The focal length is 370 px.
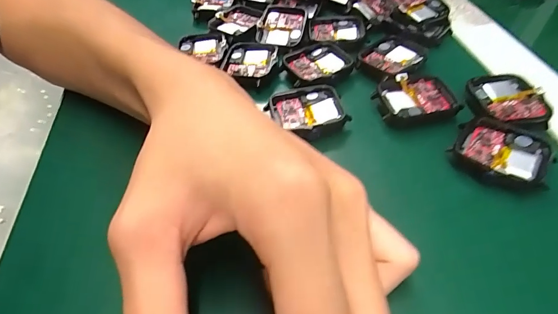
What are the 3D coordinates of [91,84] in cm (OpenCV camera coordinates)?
(-11.2, -4.3, 22.1)

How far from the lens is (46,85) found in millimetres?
1563

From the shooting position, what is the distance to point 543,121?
0.209 meters

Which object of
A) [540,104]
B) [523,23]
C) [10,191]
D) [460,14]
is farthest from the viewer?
[10,191]

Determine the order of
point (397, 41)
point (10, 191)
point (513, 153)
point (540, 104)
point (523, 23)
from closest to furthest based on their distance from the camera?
point (513, 153) < point (540, 104) < point (397, 41) < point (523, 23) < point (10, 191)

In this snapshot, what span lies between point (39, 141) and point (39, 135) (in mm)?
21

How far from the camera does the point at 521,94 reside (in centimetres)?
22.3

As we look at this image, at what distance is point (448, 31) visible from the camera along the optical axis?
0.936 ft

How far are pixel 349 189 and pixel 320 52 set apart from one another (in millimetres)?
168

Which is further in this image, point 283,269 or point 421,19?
point 421,19

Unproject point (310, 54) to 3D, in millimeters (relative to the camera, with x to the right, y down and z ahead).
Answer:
(22, -74, 265)

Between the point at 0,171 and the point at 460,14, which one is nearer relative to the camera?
the point at 460,14

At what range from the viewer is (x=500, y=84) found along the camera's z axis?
0.770ft

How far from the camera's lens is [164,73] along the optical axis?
0.576 ft

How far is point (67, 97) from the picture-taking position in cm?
25.8

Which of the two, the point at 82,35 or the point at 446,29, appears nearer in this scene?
the point at 82,35

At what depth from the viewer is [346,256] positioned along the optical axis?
0.373ft

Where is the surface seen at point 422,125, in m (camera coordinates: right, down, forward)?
(0.084, -0.019, 0.216)

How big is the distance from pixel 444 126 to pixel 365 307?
0.462 ft

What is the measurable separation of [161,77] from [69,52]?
0.301 ft

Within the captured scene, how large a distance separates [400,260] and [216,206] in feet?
0.250

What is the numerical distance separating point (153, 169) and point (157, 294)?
0.145ft

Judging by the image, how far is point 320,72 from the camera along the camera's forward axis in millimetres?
251
